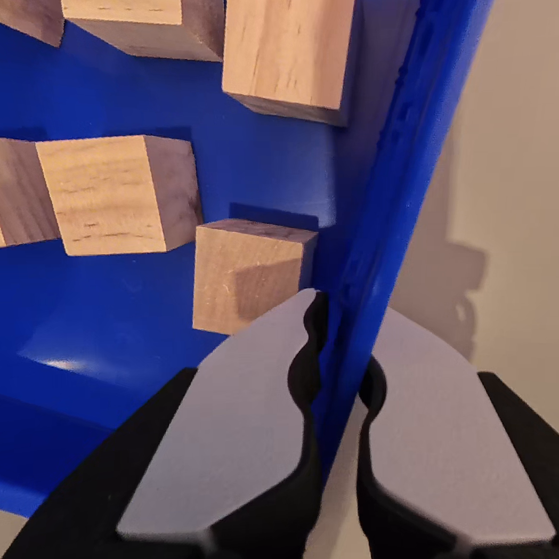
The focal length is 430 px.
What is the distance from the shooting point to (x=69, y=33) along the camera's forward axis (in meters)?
0.197

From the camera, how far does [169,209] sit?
0.564ft

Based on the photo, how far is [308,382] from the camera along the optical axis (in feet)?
0.333

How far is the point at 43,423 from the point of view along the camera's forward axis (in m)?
0.231

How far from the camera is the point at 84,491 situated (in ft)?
0.226

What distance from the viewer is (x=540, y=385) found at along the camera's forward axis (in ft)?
0.596

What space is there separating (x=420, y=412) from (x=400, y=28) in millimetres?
146

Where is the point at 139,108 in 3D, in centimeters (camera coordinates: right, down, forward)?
(-5.4, -6.7, 19.6)

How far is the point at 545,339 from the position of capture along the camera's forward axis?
178 millimetres

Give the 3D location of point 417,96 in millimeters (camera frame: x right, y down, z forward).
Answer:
(34, -42, 104)

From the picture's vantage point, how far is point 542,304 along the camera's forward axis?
0.576 feet

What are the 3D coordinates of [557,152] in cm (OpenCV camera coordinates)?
(11.2, -5.0, 16.4)

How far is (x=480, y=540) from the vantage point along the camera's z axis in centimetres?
5.4
